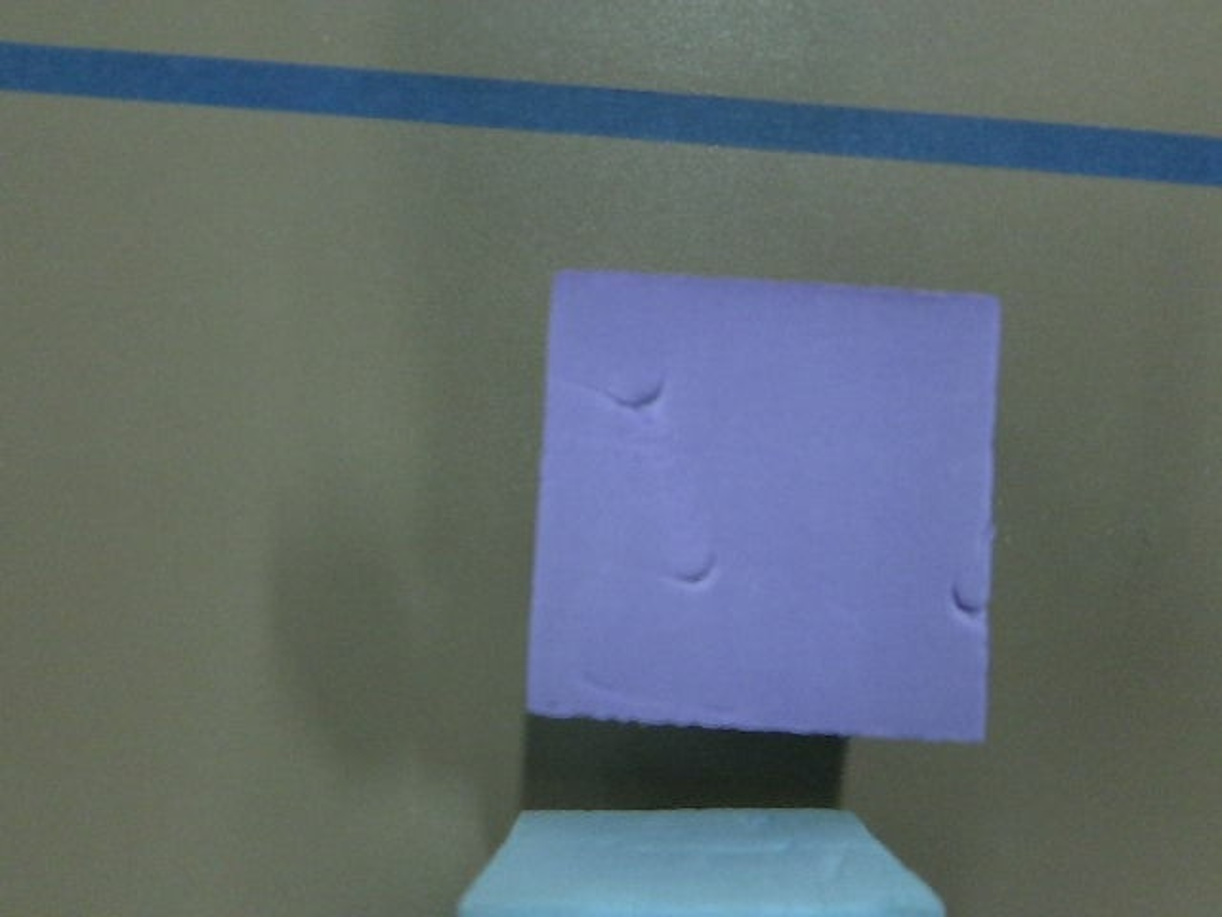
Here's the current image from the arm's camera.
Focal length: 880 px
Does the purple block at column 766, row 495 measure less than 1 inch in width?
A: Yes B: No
B

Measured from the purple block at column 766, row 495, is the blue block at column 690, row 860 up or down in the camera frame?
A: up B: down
B

